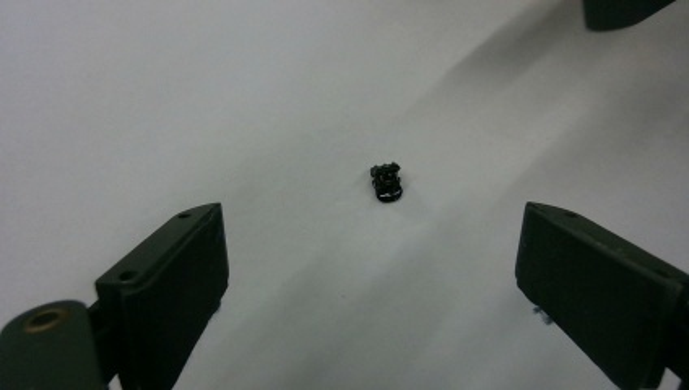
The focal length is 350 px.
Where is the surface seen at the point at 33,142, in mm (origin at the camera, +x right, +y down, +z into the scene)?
(-161, -28, 181)

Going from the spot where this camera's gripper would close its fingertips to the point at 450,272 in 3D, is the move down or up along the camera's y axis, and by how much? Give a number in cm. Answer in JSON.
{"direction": "down", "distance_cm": 2.2}

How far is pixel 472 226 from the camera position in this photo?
14.1cm

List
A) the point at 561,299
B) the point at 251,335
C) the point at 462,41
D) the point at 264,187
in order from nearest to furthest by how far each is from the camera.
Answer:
the point at 561,299 → the point at 251,335 → the point at 264,187 → the point at 462,41

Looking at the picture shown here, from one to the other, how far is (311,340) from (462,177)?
9.0 cm

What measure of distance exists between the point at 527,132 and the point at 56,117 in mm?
239

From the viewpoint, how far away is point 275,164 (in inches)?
6.40

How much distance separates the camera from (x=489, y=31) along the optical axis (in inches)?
7.30

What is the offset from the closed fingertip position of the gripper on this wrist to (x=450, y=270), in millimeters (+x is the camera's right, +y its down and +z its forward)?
(31, 21, 21)

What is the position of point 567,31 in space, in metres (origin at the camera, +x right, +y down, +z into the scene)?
(0.115, -0.084, 0.180)

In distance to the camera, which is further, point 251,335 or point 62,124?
point 62,124

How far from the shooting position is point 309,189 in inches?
6.12

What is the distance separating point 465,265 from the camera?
0.135 meters

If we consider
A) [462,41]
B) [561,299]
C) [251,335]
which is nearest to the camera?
[561,299]

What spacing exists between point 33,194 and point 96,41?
103 mm

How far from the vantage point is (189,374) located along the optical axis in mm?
127

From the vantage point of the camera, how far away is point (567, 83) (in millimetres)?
166

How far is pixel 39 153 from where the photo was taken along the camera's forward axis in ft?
0.583

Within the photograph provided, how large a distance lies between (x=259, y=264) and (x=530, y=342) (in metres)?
0.104

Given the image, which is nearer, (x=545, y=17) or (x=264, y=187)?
(x=264, y=187)

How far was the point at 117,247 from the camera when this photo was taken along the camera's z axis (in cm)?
15.2

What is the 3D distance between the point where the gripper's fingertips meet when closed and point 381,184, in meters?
0.040

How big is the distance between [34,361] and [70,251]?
129 millimetres

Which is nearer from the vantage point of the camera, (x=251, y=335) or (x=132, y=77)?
(x=251, y=335)

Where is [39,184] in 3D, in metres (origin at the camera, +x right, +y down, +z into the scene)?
(-0.147, -0.005, 0.169)

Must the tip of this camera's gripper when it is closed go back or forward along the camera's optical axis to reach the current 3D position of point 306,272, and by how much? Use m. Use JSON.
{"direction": "forward", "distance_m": 0.026}

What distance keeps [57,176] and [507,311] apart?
0.210 m
